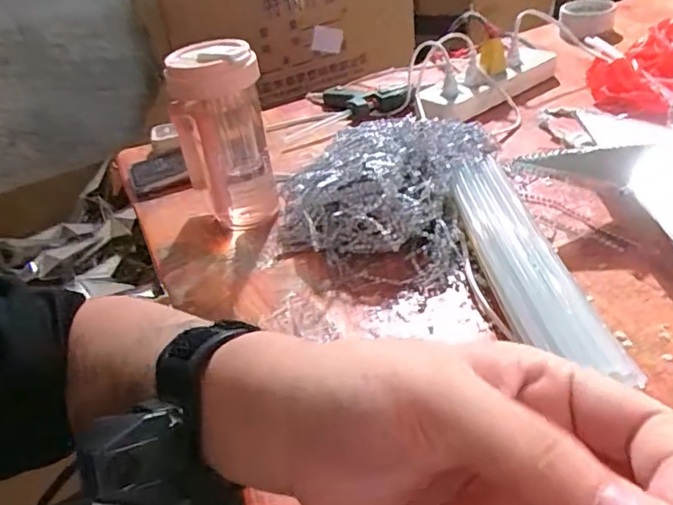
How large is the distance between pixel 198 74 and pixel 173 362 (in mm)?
332

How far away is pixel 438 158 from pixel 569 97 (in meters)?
0.353

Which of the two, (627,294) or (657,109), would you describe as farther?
(657,109)

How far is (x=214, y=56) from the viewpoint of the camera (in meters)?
0.490

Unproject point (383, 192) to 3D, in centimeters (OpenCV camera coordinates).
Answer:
(4.1, -5.2, 48.3)

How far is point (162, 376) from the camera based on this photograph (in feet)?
0.800

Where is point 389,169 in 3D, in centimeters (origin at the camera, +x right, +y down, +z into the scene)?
(4.7, -7.4, 49.8)

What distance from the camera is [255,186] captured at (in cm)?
65.3

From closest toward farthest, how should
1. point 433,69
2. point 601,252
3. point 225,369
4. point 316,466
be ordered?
point 316,466 < point 225,369 < point 601,252 < point 433,69

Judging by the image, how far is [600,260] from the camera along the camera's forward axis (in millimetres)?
465

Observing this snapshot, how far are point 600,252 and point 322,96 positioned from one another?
52.9 centimetres

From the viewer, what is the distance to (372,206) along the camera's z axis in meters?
0.486

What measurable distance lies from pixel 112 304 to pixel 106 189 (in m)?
1.379

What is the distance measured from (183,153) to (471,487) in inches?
25.24

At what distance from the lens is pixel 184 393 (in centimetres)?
23.5

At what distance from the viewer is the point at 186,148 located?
28.57 inches

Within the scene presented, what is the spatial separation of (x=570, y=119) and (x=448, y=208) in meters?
0.297

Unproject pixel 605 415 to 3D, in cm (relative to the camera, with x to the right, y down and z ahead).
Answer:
(7.6, 4.6, 15.7)

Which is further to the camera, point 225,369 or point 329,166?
point 329,166

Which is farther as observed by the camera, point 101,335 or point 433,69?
point 433,69

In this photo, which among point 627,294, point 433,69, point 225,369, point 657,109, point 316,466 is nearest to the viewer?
point 316,466

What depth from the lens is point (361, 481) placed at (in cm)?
18.1

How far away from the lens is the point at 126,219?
4.569 feet
